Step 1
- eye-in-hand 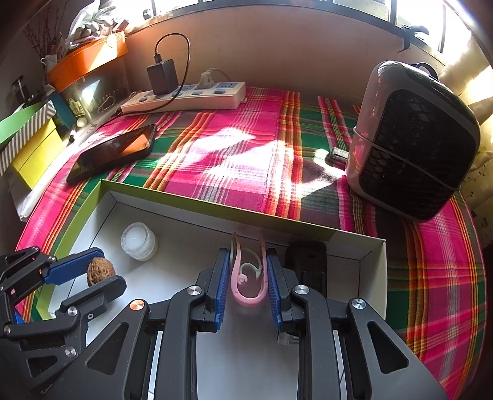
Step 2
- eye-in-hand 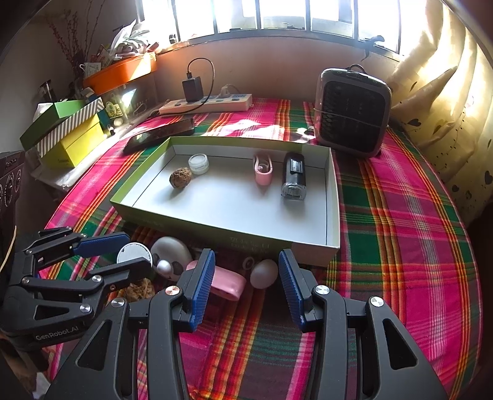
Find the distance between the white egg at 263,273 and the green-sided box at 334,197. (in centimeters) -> roughly 9.9 centimeters
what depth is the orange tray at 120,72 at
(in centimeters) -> roughly 35.7 centimeters
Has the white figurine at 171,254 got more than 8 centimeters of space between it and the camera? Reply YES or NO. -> YES
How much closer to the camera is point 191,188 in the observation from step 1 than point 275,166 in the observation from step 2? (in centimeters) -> 7.6 centimeters
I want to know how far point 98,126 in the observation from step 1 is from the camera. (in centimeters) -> roughly 33.1 centimeters
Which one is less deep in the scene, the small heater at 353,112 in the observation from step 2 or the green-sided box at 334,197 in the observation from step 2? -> the green-sided box
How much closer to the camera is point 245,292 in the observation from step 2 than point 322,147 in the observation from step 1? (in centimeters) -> 6.2 centimeters
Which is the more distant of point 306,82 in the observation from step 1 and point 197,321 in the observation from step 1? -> point 306,82 in the observation from step 1
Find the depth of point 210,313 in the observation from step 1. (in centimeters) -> roughly 6.9 centimeters
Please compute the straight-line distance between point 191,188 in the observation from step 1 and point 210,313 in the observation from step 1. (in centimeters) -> roughly 12.8 centimeters
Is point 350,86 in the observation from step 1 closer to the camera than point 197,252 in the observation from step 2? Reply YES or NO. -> NO
